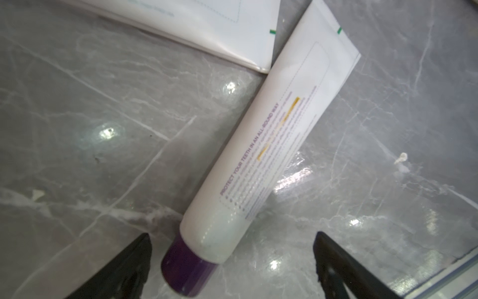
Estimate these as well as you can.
Q1. Along the gripper's pointing direction, how far is the fingertip plane from the grey tube near (206, 23)? In inches, please.
A1. around 1.4 inches

Q2. In this wrist-cam shot, should you move up or down to point straight at the grey tube near (206, 23)?
A2. up

Q3. What's the horizontal offset of the grey tube near (206, 23) from the tool tip in this view? In inches, please.
A3. left by 0.5 inches

